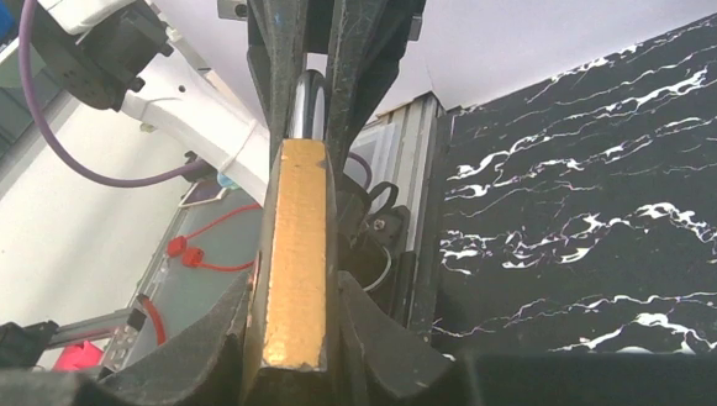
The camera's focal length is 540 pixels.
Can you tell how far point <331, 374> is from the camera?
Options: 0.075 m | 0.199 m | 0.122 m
0.075 m
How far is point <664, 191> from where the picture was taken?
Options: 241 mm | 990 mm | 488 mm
488 mm
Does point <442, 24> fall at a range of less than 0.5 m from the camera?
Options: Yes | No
No
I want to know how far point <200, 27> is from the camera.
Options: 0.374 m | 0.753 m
0.753 m
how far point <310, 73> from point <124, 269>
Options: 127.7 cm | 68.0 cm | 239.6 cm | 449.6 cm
239.6 cm
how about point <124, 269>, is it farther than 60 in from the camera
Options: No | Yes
Yes
